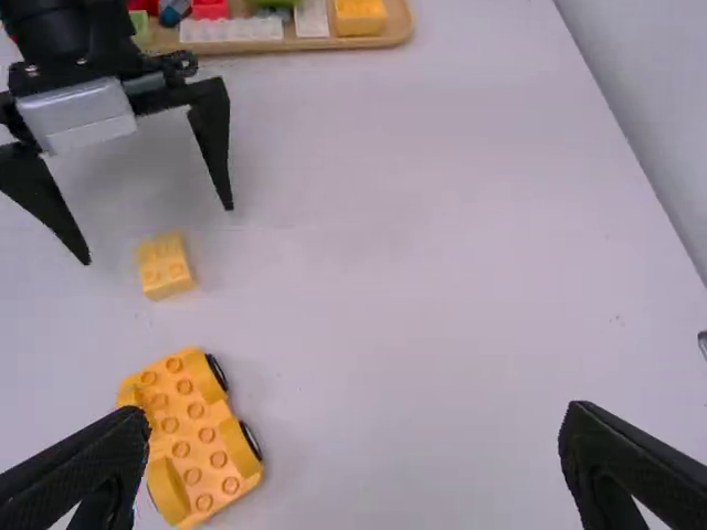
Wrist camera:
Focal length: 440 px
- Gripper pointing at the yellow brick at column 166, row 273 with under 2 inches of offset from its axis?
- no
- How far ahead along the tool axis is the yellow brick at column 166, row 273 from the TCP, in inches? Answer in a sentence.
- That'd be 7.8 inches.
